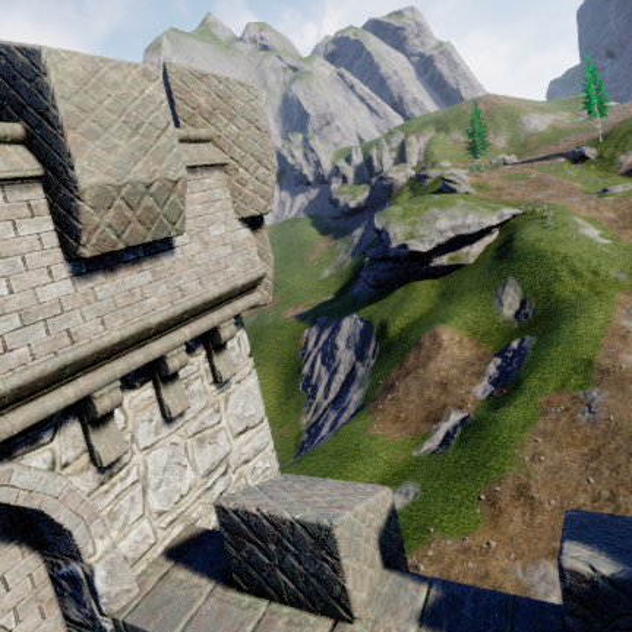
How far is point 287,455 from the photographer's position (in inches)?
1533

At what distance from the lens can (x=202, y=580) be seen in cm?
524

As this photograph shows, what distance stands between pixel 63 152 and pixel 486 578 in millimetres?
20747

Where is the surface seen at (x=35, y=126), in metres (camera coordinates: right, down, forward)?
(-2.47, -1.68, 3.91)

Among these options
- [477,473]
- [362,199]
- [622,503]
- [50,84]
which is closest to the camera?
[50,84]

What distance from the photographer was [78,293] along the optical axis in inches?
173

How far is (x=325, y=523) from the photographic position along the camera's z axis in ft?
13.7

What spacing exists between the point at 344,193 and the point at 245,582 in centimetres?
7649

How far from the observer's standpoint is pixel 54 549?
510 cm

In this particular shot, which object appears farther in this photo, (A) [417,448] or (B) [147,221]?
(A) [417,448]

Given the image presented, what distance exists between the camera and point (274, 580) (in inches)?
184

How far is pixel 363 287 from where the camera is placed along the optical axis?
53.6m

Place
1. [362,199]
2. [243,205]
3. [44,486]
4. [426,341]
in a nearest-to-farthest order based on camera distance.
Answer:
[44,486], [243,205], [426,341], [362,199]

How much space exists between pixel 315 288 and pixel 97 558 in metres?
61.7

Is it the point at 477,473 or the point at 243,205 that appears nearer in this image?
the point at 243,205

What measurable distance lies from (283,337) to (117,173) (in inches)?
2028

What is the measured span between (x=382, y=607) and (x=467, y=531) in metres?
19.1

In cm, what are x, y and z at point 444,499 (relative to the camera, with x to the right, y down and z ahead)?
(608, 859, 2355)

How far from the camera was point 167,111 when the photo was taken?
478 cm

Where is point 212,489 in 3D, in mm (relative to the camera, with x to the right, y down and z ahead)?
(-1407, 2312, 6608)

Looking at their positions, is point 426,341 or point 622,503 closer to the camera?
point 622,503

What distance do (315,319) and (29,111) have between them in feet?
166

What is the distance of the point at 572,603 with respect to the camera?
3350 mm
